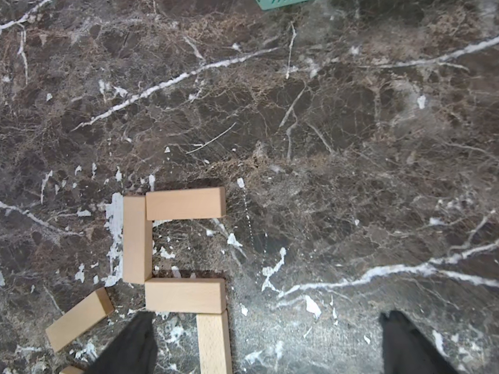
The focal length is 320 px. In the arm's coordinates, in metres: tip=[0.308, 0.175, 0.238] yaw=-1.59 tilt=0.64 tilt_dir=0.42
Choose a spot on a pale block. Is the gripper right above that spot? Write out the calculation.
Pale block: at (172, 294)
Spot straight below the gripper: (339, 229)
Offset right in the image: about -0.174 m
Offset up in the image: about -0.070 m
Image right, in the arm's axes = (cos(yaw), sin(yaw)) = (cos(-1.59), sin(-1.59)) = (-0.019, -1.000)
Image up, in the arm's axes = (-sin(yaw), cos(yaw)) = (1.000, -0.019)
Move = offset right * image right + offset up * image up = -0.174 * (-0.019, -1.000) + (-0.070) * (1.000, -0.019) = (-0.067, 0.175) m
Goal = tip + move = (0.308, 0.175) + (-0.067, 0.175) = (0.241, 0.350) m
Length of the move = sqrt((-0.067)^2 + 0.175^2) = 0.187 m
Lined up (within 0.02 m)? 0.187 >= 0.02, so no
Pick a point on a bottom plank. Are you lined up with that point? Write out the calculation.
Bottom plank: at (211, 322)
Spot straight below the gripper: (339, 229)
Offset right in the image: about -0.129 m
Offset up in the image: about -0.092 m
Image right, in the arm's axes = (cos(yaw), sin(yaw)) = (cos(-1.59), sin(-1.59)) = (-0.019, -1.000)
Image up, in the arm's axes = (-sin(yaw), cos(yaw)) = (1.000, -0.019)
Move = offset right * image right + offset up * image up = -0.129 * (-0.019, -1.000) + (-0.092) * (1.000, -0.019) = (-0.090, 0.131) m
Goal = tip + move = (0.308, 0.175) + (-0.090, 0.131) = (0.218, 0.306) m
Length of the move = sqrt((-0.090)^2 + 0.131^2) = 0.159 m
Lined up (within 0.02 m)? 0.159 >= 0.02, so no
